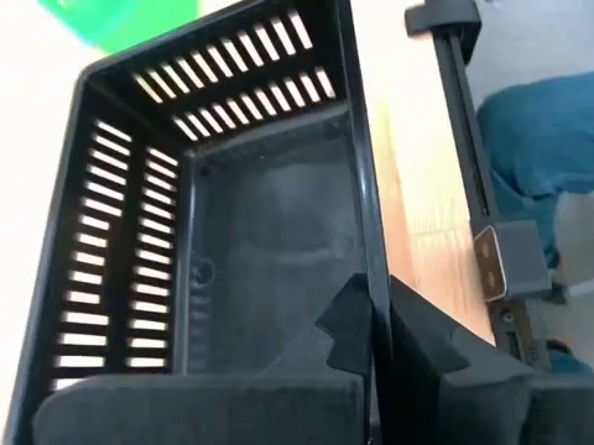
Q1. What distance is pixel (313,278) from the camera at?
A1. 16.7 cm.

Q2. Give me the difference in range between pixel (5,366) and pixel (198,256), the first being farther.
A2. 12.6 cm.

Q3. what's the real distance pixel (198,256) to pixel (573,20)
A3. 136.4 cm.

